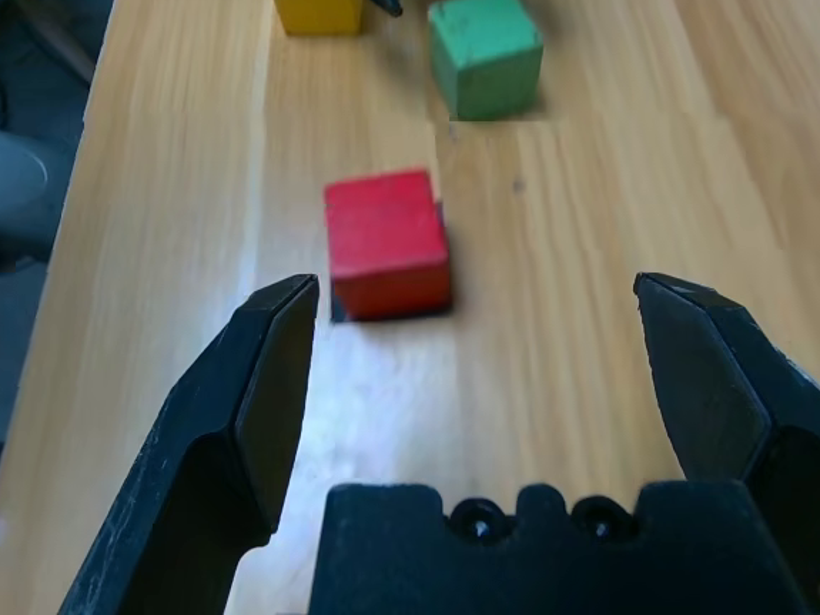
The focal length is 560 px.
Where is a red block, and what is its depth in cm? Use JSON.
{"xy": [387, 236], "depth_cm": 19.6}
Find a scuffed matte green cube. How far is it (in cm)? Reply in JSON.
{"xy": [488, 44], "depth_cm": 23.3}
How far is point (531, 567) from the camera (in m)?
0.055
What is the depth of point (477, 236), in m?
0.237
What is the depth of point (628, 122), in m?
0.261
